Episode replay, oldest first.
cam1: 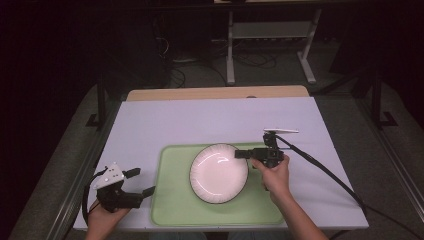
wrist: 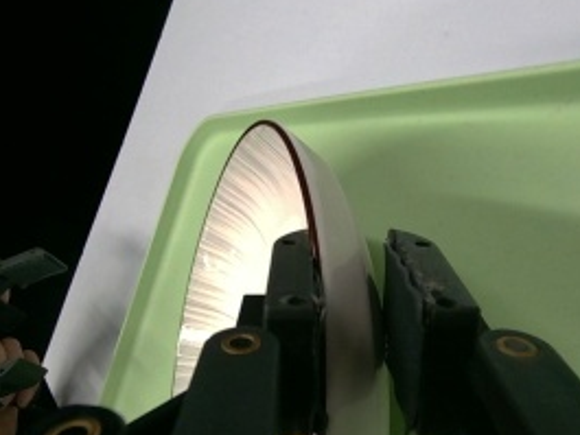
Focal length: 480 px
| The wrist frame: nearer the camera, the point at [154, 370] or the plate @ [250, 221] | plate @ [250, 221] |
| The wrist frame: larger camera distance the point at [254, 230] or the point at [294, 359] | point at [254, 230] |
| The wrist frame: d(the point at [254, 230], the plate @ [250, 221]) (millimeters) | 4 |
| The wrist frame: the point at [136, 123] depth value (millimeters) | 474 |
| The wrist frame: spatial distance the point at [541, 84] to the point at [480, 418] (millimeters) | 109 |
